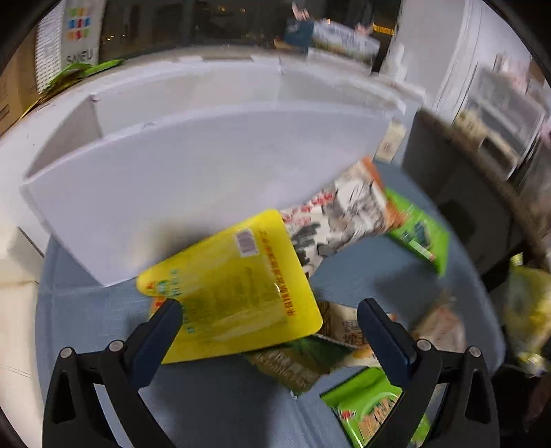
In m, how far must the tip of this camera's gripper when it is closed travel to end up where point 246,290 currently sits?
0.02

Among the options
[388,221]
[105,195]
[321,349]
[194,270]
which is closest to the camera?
[105,195]

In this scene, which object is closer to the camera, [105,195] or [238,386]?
[105,195]

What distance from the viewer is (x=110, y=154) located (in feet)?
0.23

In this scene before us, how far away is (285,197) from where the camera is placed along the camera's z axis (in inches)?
6.70

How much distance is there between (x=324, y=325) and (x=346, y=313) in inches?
0.73

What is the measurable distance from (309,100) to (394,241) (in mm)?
210

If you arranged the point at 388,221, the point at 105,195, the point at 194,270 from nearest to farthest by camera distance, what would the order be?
the point at 105,195 < the point at 194,270 < the point at 388,221

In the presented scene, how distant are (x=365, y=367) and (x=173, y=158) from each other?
7.62 inches

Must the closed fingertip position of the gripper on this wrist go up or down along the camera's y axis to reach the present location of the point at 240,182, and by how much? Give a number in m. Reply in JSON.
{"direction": "up", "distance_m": 0.071}

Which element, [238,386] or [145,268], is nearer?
[238,386]

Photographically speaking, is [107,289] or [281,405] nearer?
[281,405]

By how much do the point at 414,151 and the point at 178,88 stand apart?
0.76 meters

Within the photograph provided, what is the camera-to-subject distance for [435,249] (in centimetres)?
20.1

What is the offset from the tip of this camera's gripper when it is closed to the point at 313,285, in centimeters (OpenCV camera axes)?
(3.5, 0.4, 4.2)

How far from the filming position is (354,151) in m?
0.17

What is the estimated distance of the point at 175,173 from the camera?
10.2cm

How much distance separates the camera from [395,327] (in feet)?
0.24

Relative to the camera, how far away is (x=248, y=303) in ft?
0.40

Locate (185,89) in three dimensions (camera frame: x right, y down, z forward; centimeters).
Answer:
(-11.3, -19.4, 20.9)

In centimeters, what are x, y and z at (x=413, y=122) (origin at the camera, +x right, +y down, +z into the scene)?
(44.2, -36.1, 47.5)

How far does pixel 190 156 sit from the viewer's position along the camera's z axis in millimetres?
99

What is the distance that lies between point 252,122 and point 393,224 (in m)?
0.14

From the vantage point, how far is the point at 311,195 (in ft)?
0.61

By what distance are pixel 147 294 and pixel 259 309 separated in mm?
91

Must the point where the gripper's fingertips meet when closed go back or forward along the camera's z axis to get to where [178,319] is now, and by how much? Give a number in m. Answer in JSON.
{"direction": "back", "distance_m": 0.033}

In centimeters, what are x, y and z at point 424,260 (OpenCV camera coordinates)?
(18.8, 2.6, 21.0)
